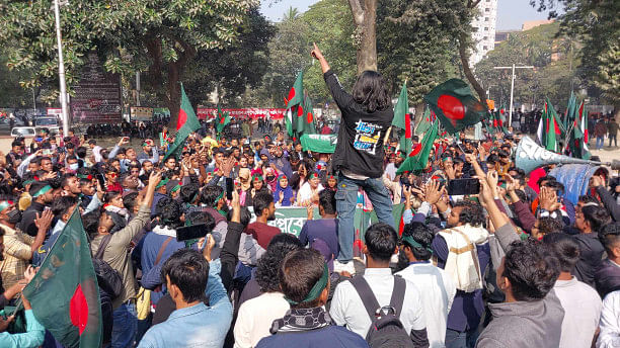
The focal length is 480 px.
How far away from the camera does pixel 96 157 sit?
11117 millimetres

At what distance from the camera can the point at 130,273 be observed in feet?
14.0

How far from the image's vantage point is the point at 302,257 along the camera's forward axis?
2.35 metres

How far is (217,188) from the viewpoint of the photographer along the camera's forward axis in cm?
518

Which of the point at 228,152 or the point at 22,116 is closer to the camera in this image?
the point at 228,152

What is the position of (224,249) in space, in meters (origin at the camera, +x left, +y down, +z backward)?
(0.63, 0.55, -3.49)

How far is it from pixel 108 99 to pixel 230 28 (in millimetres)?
6750

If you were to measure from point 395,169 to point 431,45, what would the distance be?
1810 cm

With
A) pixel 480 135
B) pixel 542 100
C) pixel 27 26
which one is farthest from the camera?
pixel 542 100

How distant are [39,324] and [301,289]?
1.67m

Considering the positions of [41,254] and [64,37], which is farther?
[64,37]

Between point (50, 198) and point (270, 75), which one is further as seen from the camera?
point (270, 75)

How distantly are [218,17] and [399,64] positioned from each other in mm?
13253

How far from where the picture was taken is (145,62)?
698 inches

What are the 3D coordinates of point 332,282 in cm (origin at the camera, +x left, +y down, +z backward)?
(-16, 79, -345)

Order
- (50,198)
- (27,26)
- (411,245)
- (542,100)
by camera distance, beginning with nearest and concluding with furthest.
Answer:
(411,245), (50,198), (27,26), (542,100)

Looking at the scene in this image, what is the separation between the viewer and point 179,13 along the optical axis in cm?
1672

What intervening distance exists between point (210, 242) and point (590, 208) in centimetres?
339

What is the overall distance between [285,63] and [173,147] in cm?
5055

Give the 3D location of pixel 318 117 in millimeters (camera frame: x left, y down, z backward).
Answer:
(-798, -5210, -44281)

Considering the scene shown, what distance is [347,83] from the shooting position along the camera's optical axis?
40.2 meters

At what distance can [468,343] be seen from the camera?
4152mm

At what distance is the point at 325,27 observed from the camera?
5181 cm
